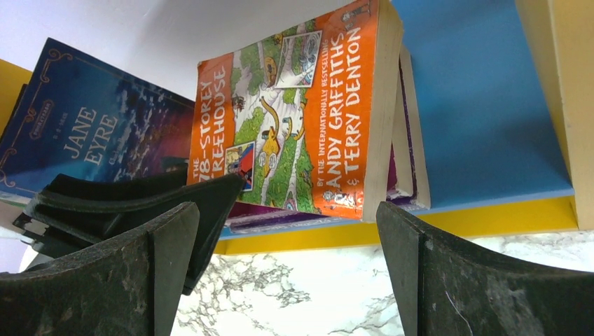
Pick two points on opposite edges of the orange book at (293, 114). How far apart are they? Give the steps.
Real size ≈ 12.9 cm
Edge pixels: (285, 208), (302, 23)
Size in pixels = √((302 − 285)² + (208 − 23)²) = 186 px
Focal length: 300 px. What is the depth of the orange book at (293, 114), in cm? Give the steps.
Distance from the camera = focal length × real size / size in pixels = 300 × 12.9 / 186 = 20.8 cm
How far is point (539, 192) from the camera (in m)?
0.166
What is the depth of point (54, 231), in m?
0.177
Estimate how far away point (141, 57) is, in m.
0.512
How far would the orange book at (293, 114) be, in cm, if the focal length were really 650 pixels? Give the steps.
Distance from the camera = focal length × real size / size in pixels = 650 × 12.9 / 186 = 45.1 cm
